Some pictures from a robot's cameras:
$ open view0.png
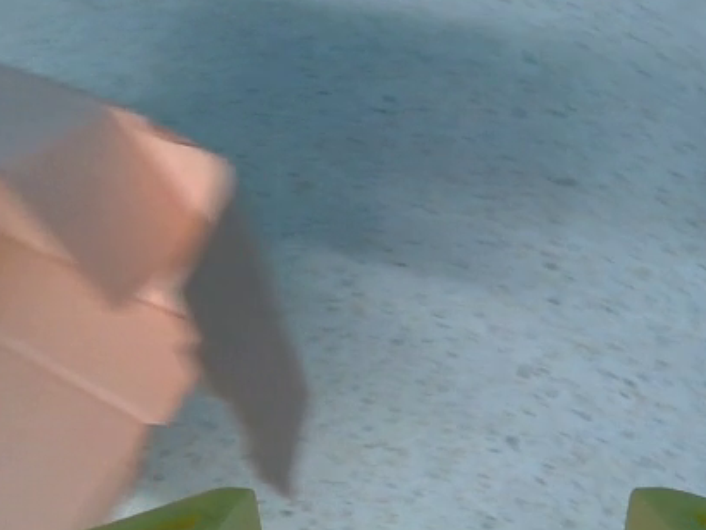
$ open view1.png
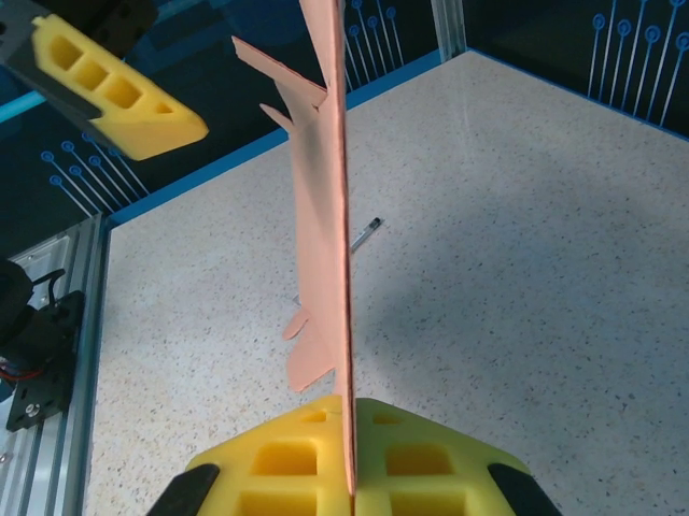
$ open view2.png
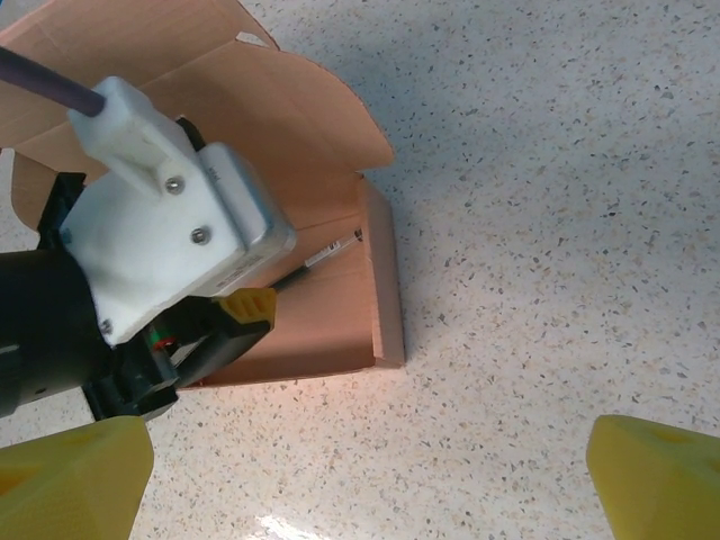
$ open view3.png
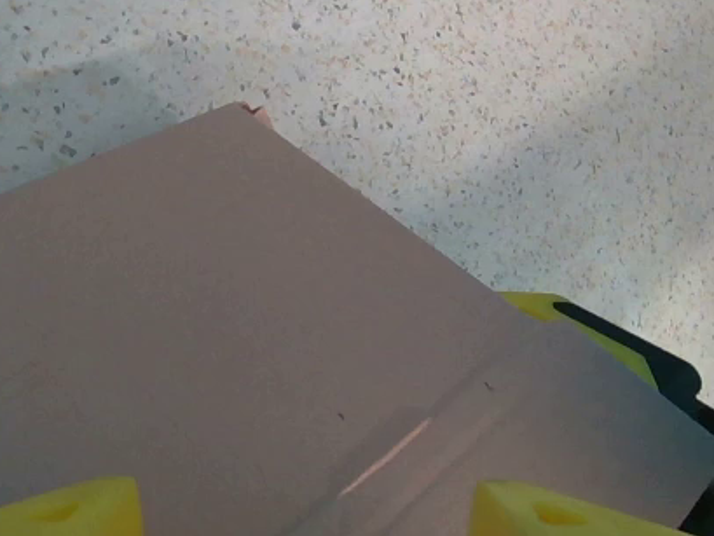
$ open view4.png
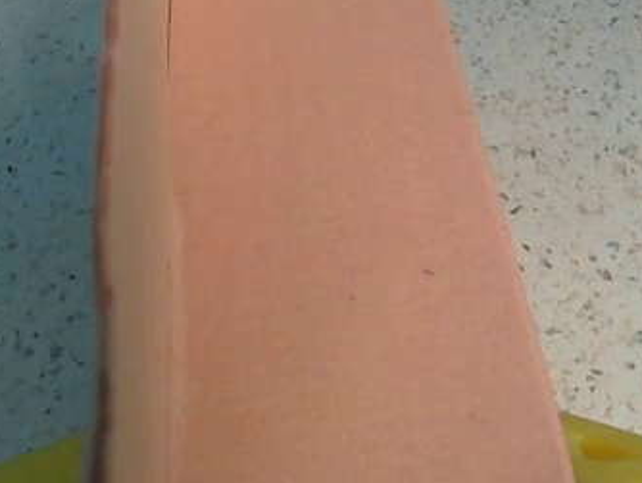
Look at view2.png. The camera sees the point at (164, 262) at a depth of 5.7 in.
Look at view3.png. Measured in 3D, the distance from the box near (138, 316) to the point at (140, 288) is 0.3 in.
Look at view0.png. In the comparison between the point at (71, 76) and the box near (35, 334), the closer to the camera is the box near (35, 334).
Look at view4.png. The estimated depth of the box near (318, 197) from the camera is 3.3 in.
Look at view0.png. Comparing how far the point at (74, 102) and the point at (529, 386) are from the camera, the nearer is the point at (74, 102).
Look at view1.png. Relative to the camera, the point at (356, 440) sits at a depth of 2.7 in.
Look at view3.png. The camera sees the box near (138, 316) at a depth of 5.6 in.
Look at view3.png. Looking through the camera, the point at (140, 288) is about 5.7 in away.
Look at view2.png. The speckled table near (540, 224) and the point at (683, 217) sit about 2.5 in from each other.
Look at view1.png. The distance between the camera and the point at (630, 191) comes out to 16.8 in.
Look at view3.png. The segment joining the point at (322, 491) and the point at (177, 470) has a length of 1.0 in.
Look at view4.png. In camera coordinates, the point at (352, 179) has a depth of 3.4 in.
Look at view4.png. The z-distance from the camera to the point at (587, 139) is 8.9 in.
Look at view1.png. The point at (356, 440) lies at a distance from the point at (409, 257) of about 15.7 in.
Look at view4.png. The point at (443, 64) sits 3.8 in from the camera.
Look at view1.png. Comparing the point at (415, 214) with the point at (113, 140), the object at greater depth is the point at (415, 214).
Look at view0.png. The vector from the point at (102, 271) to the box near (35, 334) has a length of 4.5 in.
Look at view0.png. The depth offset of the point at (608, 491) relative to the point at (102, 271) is 3.8 in.
